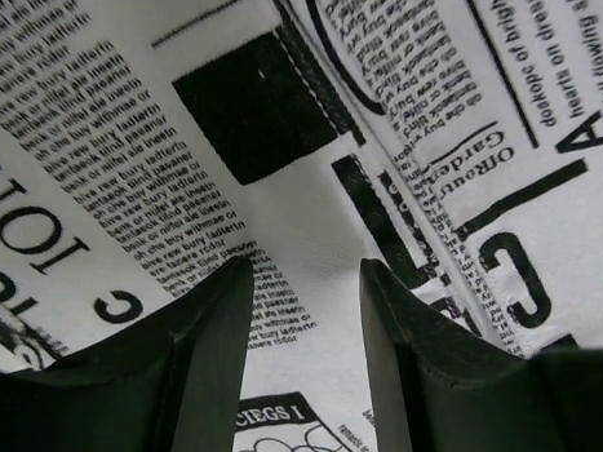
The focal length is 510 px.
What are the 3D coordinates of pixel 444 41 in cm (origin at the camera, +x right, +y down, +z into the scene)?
(3.5, -4.5, 12.1)

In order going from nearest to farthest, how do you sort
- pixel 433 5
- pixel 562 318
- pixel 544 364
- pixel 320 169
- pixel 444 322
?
pixel 544 364 < pixel 444 322 < pixel 433 5 < pixel 320 169 < pixel 562 318

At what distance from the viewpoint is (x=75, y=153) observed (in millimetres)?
135

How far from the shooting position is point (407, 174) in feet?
0.457

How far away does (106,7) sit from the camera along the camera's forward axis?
0.115m

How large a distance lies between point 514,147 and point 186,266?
0.333 ft

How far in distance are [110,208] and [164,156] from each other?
2.4cm

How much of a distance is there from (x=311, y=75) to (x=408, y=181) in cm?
4.1

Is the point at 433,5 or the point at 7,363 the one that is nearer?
the point at 433,5

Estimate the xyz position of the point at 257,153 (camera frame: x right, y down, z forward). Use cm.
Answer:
(-1.2, -1.9, 13.4)

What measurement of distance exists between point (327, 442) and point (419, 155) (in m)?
0.121

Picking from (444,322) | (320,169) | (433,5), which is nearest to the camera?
(444,322)

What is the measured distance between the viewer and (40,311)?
0.163 m

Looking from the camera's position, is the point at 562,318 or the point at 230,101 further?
the point at 562,318

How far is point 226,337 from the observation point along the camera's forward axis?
4.37 inches

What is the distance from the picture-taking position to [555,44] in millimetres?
122

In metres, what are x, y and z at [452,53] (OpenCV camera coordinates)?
(0.037, -0.043, 0.122)

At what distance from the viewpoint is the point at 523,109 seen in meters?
0.130

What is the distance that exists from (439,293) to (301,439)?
0.083 m

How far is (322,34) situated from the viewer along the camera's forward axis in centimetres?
11.9

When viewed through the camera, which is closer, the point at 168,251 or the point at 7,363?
the point at 168,251

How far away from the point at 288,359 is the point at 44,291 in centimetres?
8.0

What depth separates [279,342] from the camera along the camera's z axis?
0.558 feet
